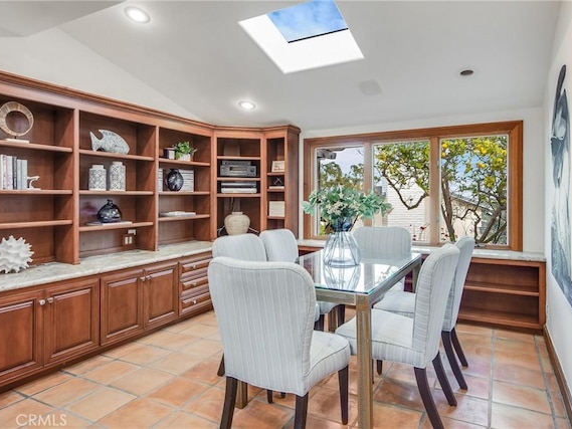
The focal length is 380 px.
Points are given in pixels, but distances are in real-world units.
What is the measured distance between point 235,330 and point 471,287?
288 cm

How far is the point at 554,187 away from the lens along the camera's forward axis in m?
2.67

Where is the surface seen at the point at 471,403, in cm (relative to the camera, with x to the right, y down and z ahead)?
(115, 117, 236)

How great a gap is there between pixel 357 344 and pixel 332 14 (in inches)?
107

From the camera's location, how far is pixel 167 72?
3.79 metres

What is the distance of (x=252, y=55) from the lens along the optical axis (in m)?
3.41

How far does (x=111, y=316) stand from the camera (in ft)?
10.2

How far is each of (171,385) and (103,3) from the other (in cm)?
256

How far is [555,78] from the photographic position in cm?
267

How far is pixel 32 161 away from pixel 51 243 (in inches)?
28.1

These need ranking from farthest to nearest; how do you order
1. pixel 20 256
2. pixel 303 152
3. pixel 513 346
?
pixel 303 152 → pixel 513 346 → pixel 20 256

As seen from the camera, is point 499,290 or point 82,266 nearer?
point 82,266

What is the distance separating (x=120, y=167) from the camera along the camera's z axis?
3618 millimetres

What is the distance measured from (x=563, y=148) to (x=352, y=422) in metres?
1.97

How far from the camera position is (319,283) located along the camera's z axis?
7.19 ft

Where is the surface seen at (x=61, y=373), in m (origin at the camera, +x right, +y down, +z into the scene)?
(-1.65, 1.17, 2.78)

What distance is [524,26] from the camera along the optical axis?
2.70 metres

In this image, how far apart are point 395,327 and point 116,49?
333 centimetres

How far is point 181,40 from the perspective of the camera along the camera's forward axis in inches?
128

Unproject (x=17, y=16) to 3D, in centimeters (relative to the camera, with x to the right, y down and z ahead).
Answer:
(-182, -134, 255)

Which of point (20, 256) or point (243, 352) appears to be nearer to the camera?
point (243, 352)

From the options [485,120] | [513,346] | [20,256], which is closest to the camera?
[20,256]

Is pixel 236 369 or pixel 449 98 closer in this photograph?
pixel 236 369
